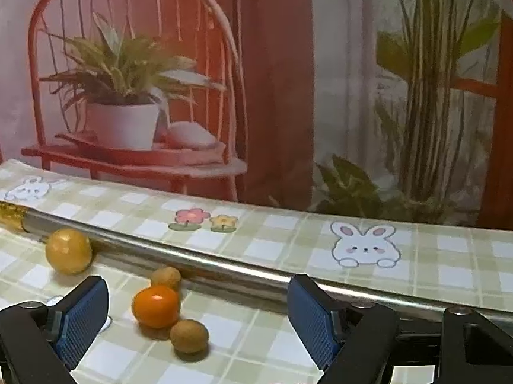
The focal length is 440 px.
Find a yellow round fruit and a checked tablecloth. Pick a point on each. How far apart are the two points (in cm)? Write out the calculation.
Yellow round fruit: at (67, 250), depth ≈ 41.9 cm
Checked tablecloth: at (443, 269), depth ≈ 38.9 cm
Gap in the image plane ≈ 37.4 cm
Depth gap = 41.9 - 38.9 = 3.0 cm
Straight-line distance = √(gap in the image plane² + depth gap²) = √(37.4² + 3.0²) = 37.5 cm
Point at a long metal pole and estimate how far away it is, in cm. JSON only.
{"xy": [219, 263], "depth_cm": 39.2}
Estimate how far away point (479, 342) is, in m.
0.072
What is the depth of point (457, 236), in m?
0.437
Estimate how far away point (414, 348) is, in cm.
8.1
